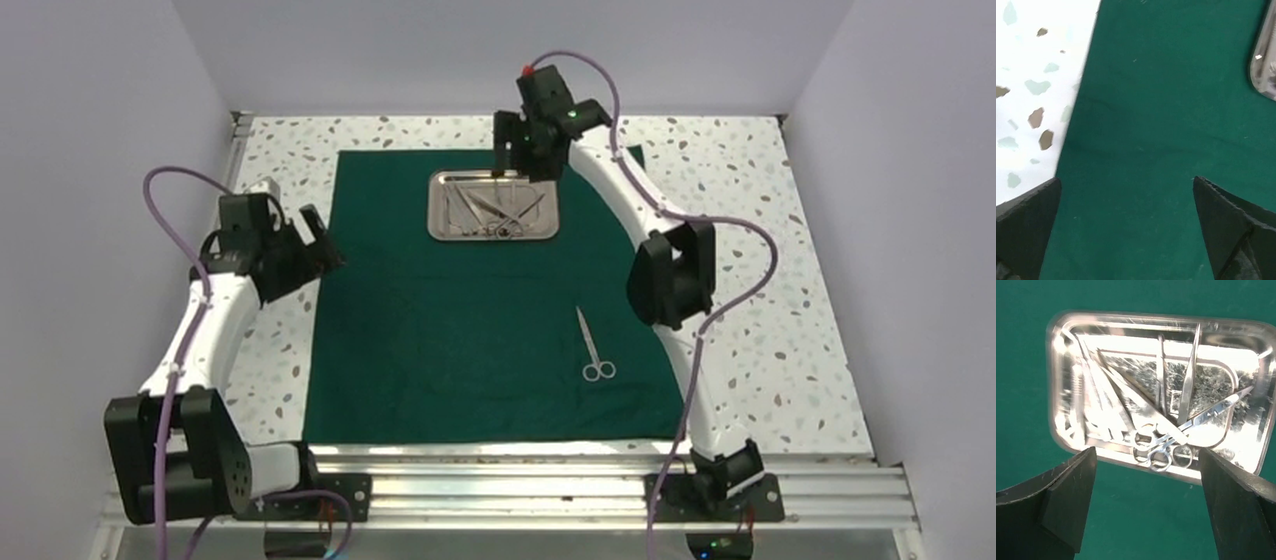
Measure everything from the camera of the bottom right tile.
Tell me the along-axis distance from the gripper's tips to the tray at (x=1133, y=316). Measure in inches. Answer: 6.1 inches.
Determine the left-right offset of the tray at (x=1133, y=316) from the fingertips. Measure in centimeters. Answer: 1.5 centimeters left.
